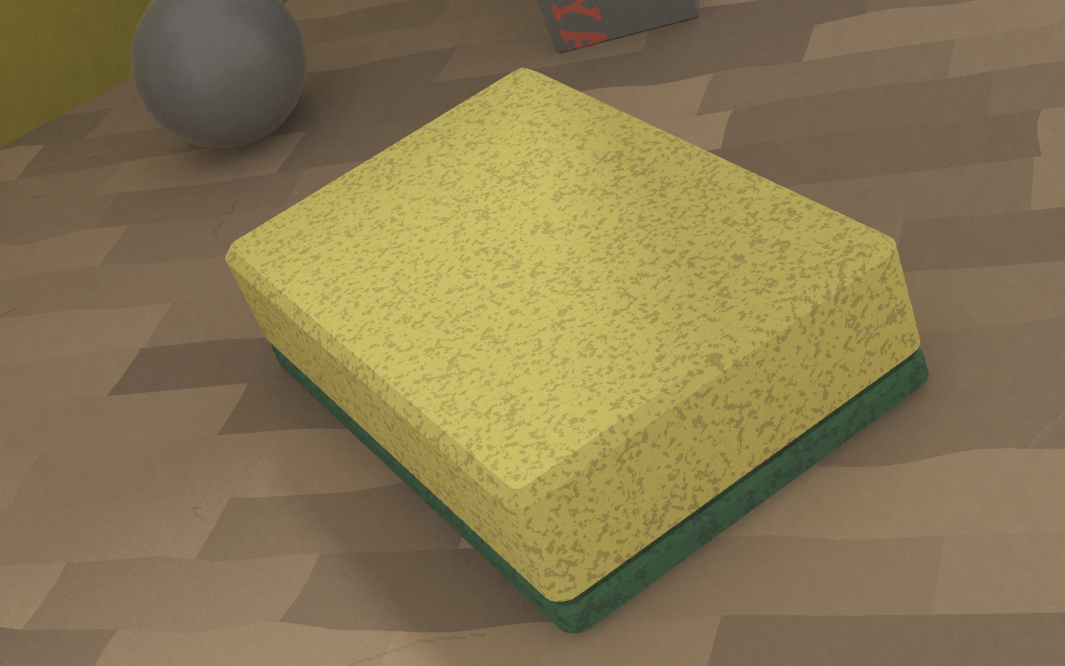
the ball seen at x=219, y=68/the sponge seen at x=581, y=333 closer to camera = The sponge.
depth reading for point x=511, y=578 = 10.8 inches.
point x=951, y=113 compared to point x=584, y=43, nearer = Point x=951, y=113.
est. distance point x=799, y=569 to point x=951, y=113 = 4.8 inches.
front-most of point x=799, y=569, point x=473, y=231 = Point x=799, y=569.
